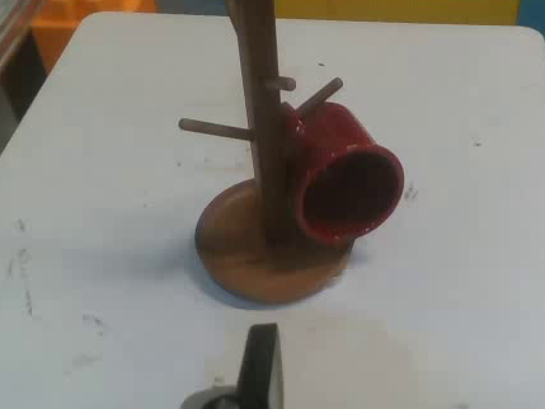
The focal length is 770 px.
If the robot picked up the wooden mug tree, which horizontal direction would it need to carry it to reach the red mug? right
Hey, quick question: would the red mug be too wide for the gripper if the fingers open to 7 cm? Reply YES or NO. YES
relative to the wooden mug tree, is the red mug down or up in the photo up
